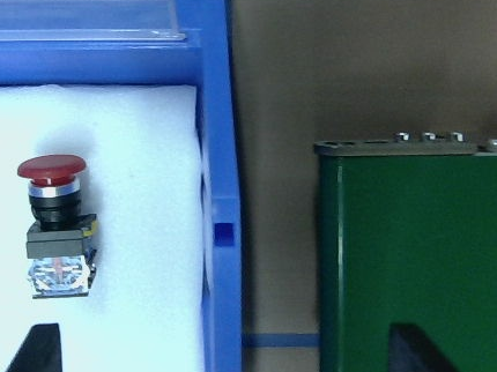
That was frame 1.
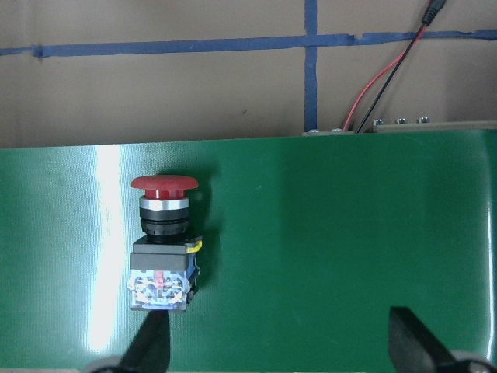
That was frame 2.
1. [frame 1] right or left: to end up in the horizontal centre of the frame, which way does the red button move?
Right
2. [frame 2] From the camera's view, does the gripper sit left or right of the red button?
Right
